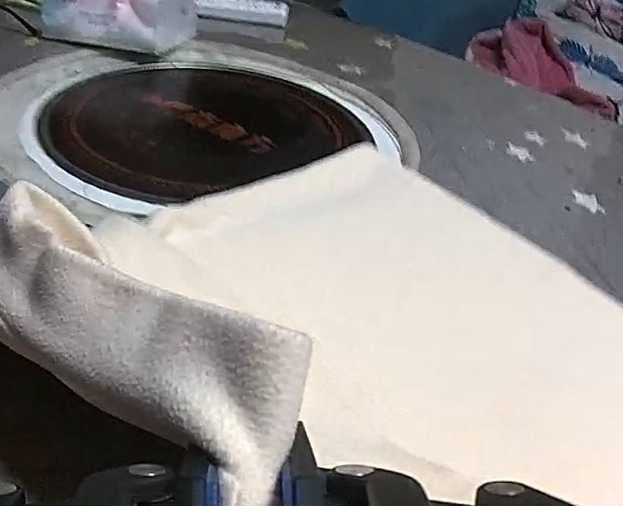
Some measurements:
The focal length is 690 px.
Input: how far is it the garment at (434, 317) to the round black induction hob at (210, 135)
[A] 14.7 cm [B] 33.8 cm [C] 22.3 cm
Output: C
Input: Need the farther of the point at (366, 215) and the garment at (434, 317) from the camera.
[A] the point at (366, 215) [B] the garment at (434, 317)
Output: A
Input: Is the round black induction hob at (210, 135) set back farther from the camera than the point at (380, 17)?
[A] Yes [B] No
Output: B
Input: What distance is the point at (519, 341) from the camera at?
[A] 48.0 cm [B] 32.3 cm
Output: B
Input: Is the point at (592, 439) more in the foreground than the point at (511, 53)?
[A] Yes [B] No
Output: A
